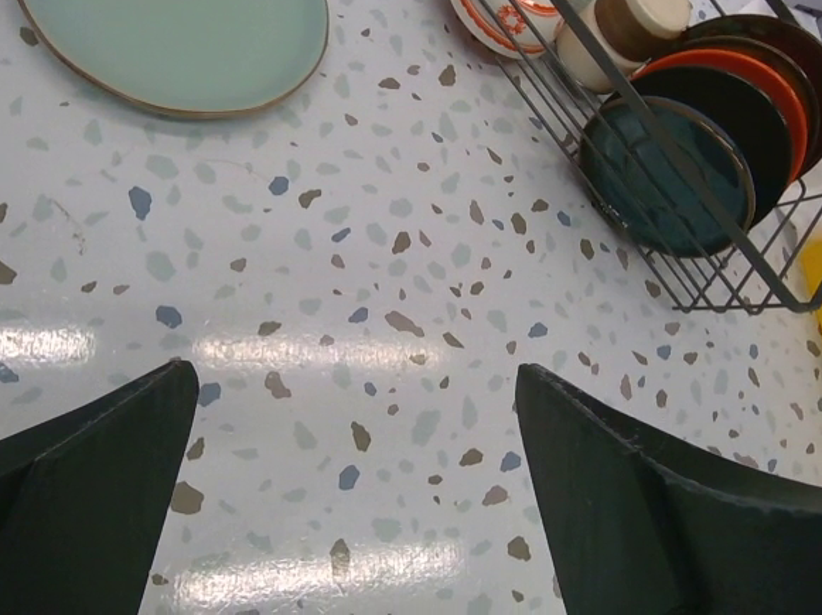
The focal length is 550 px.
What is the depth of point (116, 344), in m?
0.31
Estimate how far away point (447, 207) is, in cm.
42.7
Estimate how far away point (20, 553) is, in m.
0.08
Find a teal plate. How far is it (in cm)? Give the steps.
Position in the image: (173, 14)
Edge pixels: (33, 28), (328, 28)
Apparent size = 328 - 33 = 295 px
Real size ~ 18.6 cm
Distance from the camera = focal length * real size / apparent size = 550 * 18.6 / 295 = 34.7 cm
